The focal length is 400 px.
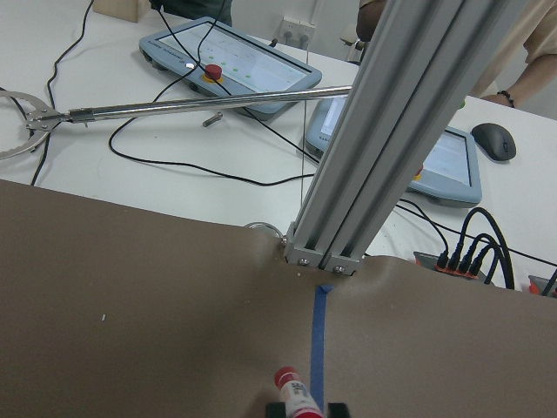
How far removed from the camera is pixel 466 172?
27.22 inches

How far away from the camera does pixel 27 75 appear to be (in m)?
0.637

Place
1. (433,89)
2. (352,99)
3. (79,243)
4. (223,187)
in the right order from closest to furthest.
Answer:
(433,89) < (352,99) < (79,243) < (223,187)

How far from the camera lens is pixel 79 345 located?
274 mm

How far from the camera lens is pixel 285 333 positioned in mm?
318

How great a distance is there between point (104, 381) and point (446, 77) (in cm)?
28.6

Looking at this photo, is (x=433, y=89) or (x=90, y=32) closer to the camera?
(x=433, y=89)

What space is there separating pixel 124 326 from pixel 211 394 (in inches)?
3.10

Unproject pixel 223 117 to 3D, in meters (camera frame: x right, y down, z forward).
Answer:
(-0.094, -0.159, 0.687)

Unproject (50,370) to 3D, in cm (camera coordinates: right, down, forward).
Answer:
(-14.7, 10.3, 25.9)

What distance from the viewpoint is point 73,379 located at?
259 millimetres

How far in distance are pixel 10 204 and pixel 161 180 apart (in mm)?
225

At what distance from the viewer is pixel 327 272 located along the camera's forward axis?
0.364 m

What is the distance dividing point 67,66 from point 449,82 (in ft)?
2.149

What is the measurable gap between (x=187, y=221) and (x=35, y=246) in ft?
0.400

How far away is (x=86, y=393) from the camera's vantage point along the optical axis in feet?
0.837

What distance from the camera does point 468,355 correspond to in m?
0.345

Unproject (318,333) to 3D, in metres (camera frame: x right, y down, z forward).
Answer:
(0.032, 0.098, 0.324)

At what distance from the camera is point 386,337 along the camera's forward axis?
0.337 meters

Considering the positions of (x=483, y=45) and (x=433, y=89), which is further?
(x=433, y=89)

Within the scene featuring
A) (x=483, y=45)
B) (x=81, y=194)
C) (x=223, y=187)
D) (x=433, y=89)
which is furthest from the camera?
(x=223, y=187)

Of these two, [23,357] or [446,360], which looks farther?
[446,360]

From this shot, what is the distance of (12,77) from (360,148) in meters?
0.605
